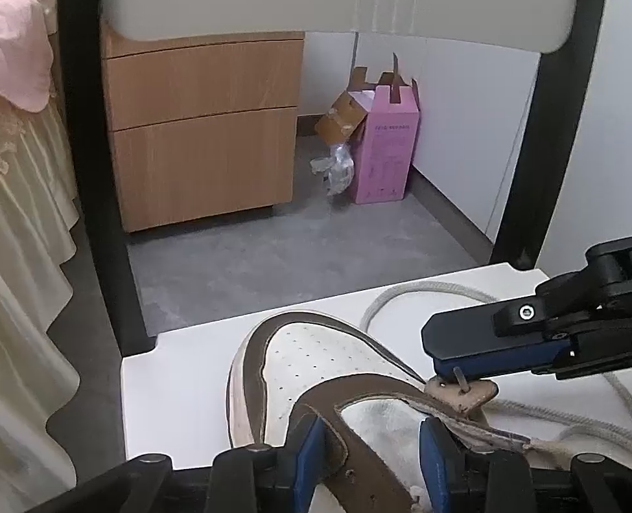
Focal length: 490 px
Work out how far point (x=347, y=157) is from the camera's viewpoint.
(A) 43.5 inches (B) 87.5 inches
(A)
Which object, point (x=361, y=299) or point (x=579, y=493), has more distance to the camera?
(A) point (x=361, y=299) (B) point (x=579, y=493)
(A)
What's the length of the vector from point (x=127, y=78) to point (x=347, y=157)?
(A) 10.4 inches (B) 41.3 inches (C) 20.8 inches (D) 5.3 inches
(C)
